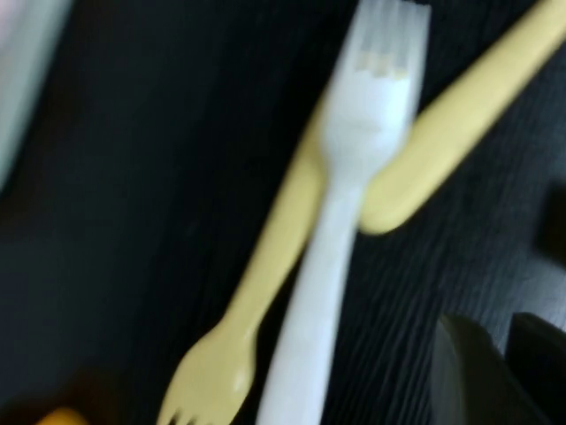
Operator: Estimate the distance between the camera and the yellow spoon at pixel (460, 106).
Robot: The camera sees the yellow spoon at pixel (460, 106) at a depth of 0.179 meters.
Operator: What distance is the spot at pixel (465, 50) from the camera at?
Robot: The z-distance from the camera to the spot at pixel (465, 50) is 0.178 meters.
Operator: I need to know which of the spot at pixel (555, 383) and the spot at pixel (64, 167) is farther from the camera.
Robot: Of the spot at pixel (555, 383) and the spot at pixel (64, 167), the more distant from the viewpoint is the spot at pixel (64, 167).
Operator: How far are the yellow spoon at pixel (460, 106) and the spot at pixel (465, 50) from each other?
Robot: A string stretched from the yellow spoon at pixel (460, 106) to the spot at pixel (465, 50) would measure 0.018 meters.
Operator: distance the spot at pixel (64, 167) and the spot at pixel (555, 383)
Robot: A string stretched from the spot at pixel (64, 167) to the spot at pixel (555, 383) would measure 0.164 meters.
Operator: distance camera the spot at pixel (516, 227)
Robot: The distance between the camera and the spot at pixel (516, 227) comes out to 0.186 meters.
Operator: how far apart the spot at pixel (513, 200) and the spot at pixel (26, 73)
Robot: Going straight from the spot at pixel (513, 200) to the spot at pixel (26, 73) covers 0.174 meters.
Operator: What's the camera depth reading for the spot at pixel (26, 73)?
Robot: The spot at pixel (26, 73) appears at a camera distance of 0.187 meters.
